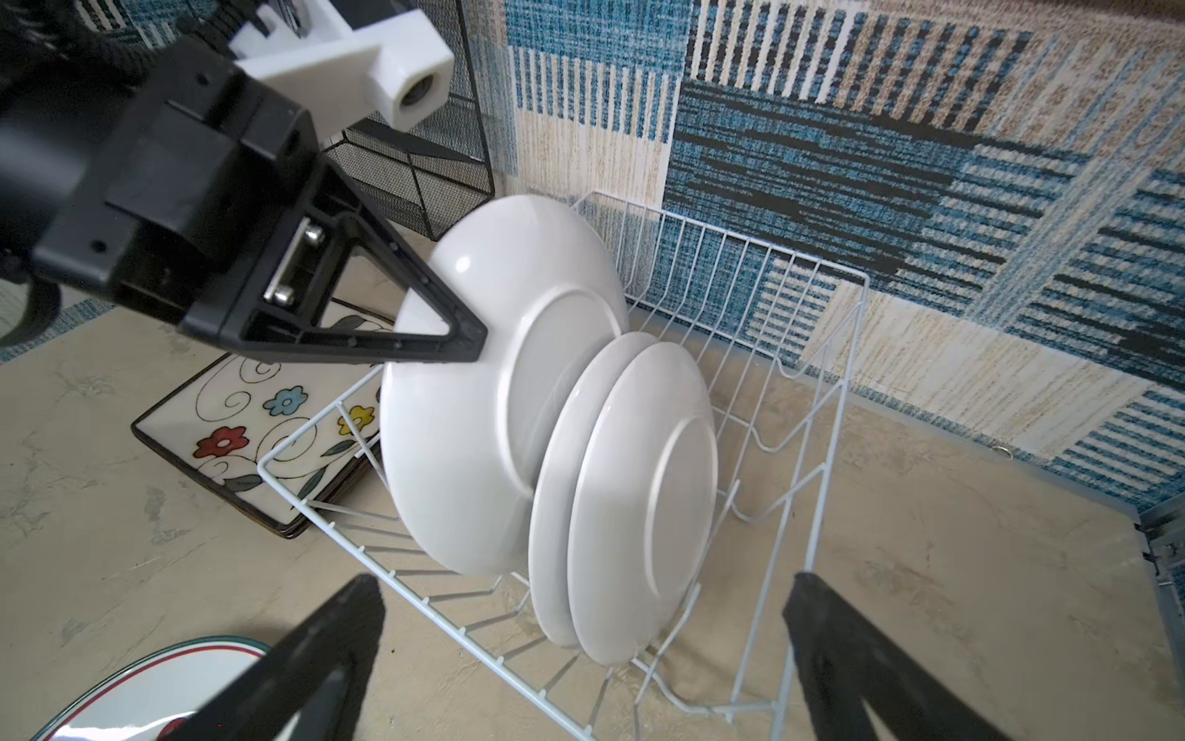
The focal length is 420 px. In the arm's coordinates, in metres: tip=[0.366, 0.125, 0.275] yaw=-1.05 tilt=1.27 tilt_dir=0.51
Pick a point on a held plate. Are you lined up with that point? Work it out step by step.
Held plate: at (461, 436)
Going straight down, the gripper lands: below the picture
Error right in the picture ≈ -0.057 m
Error up in the picture ≈ 0.083 m
Picture right, in the arm's axes = (cos(yaw), sin(yaw)) = (cos(-1.05), sin(-1.05)) = (0.498, -0.867)
Picture up, in the arm's axes = (-sin(yaw), cos(yaw)) = (0.867, 0.498)
Move = error right * picture right + error up * picture up = -0.057 * (0.498, -0.867) + 0.083 * (0.867, 0.498) = (0.044, 0.091) m
Goal = tip + move = (0.366, 0.125) + (0.044, 0.091) = (0.410, 0.216) m
Distance to move = sqrt(0.044^2 + 0.091^2) = 0.101 m
Lined up (within 0.02 m)? 0.101 >= 0.02, so no
